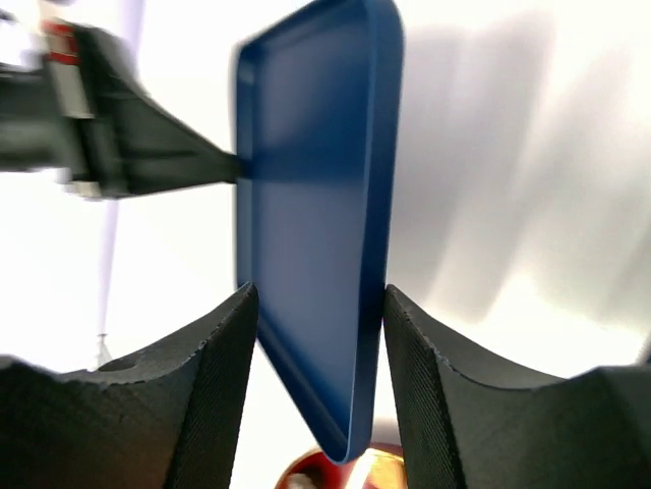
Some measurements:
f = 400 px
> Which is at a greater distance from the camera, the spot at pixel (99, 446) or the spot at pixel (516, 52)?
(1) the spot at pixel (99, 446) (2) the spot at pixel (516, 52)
2
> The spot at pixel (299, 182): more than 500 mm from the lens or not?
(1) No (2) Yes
1
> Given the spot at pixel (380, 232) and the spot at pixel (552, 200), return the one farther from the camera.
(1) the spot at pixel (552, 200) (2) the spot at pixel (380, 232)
1
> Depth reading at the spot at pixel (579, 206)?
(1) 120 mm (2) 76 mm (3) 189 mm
3
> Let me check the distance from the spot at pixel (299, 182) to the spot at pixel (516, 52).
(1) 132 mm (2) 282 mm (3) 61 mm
1
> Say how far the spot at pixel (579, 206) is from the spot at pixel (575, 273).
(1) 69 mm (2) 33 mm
2
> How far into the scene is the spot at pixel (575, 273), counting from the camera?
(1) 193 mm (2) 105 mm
1
